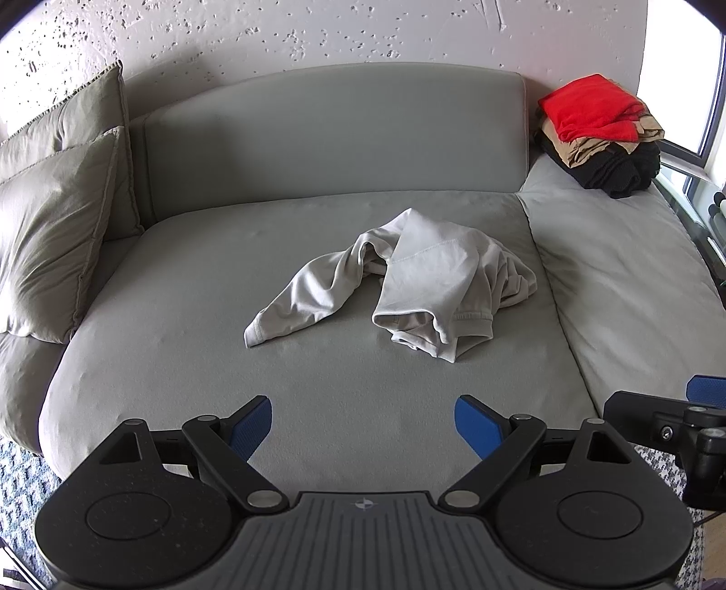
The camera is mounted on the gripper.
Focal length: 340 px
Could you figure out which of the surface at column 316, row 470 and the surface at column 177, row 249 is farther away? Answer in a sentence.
Of the surface at column 316, row 470 and the surface at column 177, row 249, the more distant from the viewpoint is the surface at column 177, row 249.
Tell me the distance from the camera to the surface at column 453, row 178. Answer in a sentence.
The surface at column 453, row 178 appears at a camera distance of 626 mm.
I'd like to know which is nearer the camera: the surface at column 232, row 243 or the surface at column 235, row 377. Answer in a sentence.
Comparing the surface at column 232, row 243 and the surface at column 235, row 377, the smaller distance from the camera belongs to the surface at column 235, row 377.
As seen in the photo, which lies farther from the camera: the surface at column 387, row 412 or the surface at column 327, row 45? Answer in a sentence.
Of the surface at column 387, row 412 and the surface at column 327, row 45, the one with the larger depth is the surface at column 327, row 45.
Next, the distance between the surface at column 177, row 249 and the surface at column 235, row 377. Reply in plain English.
Straight-line distance, the surface at column 177, row 249 to the surface at column 235, row 377: 351 mm.
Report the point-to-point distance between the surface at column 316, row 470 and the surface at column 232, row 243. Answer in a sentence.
The actual distance between the surface at column 316, row 470 and the surface at column 232, row 243 is close to 420 mm.
